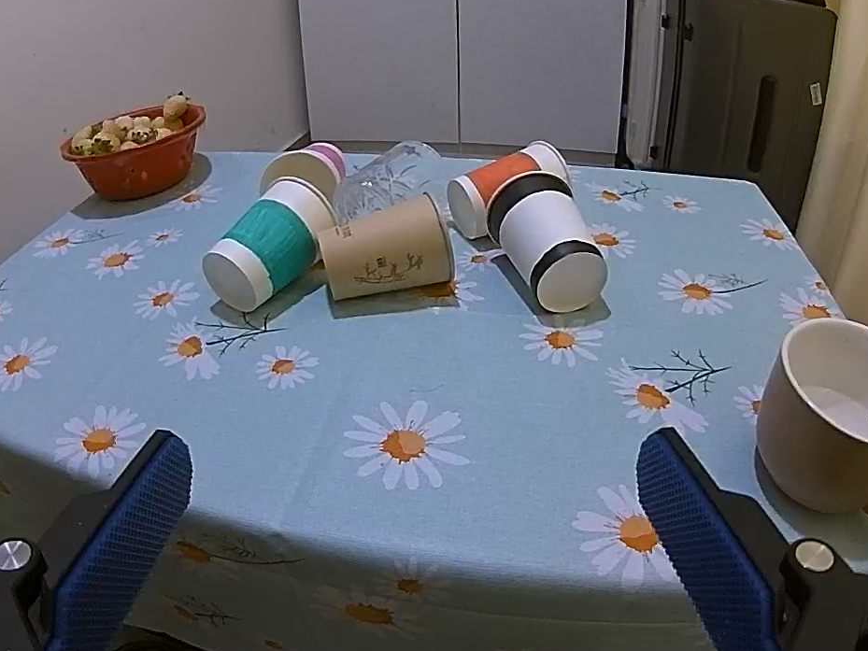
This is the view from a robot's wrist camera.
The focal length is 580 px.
Scanning the photo from top to bottom, which of the beige mug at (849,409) or the brown cup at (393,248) would you reach first?
[A] the beige mug
[B] the brown cup

B

The arm must reach the beige mug, starting from the brown cup; which direction across the image is that, left or right?
[A] left
[B] right

B

If the image is given a quarter turn counterclockwise, would the brown cup end up below or above the beige mug?
[A] below
[B] above

A

Cutting a taut straight cable from the camera to each object, which object, the brown cup or the beige mug, gets the longer cable?
[A] the brown cup
[B] the beige mug

A

Suppose a leash fixed at the camera lets a toy go as far as the brown cup at most. Could the toy get to the beige mug?
[A] yes
[B] no

A

In standard image coordinates, where y grows downward, which of the brown cup or the beige mug has the larger y value?
[A] the brown cup
[B] the beige mug

B

